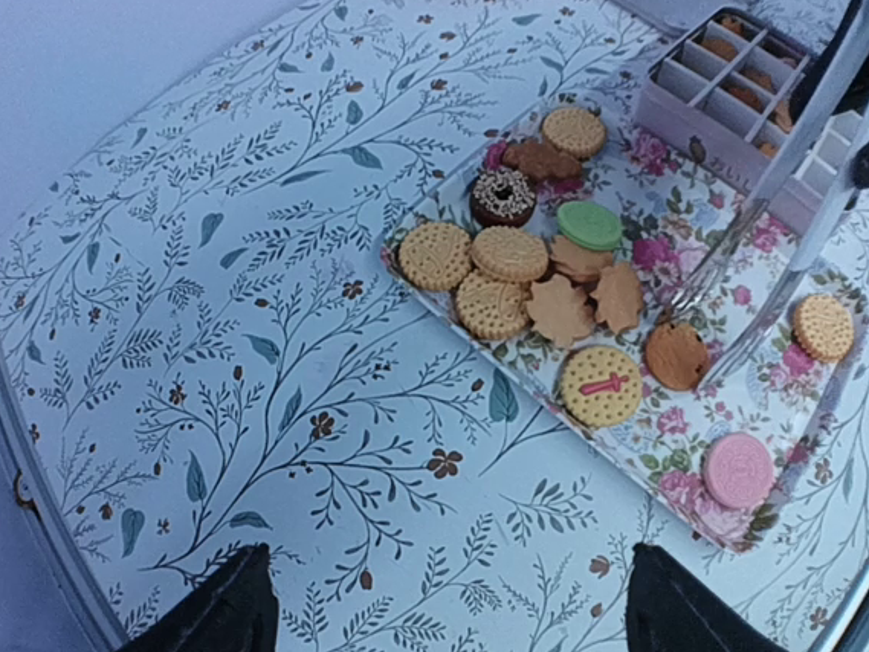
The gripper is, relative to the divided pink box at (x=686, y=106) in this image, on the left.
Sideways direction for the brown cookie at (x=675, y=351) to reach alignment with the gripper, in image terms: left.
Looking at the image, the brown cookie is positioned relative to the rectangular flower-printed tray at (x=672, y=205) in this vertical direction: down.
Given the location of the divided pink box at (x=686, y=106), the move that brings the rectangular flower-printed tray at (x=672, y=205) there in camera terms is 0.5 centimetres right, 6.6 centimetres up and 2.7 centimetres back.
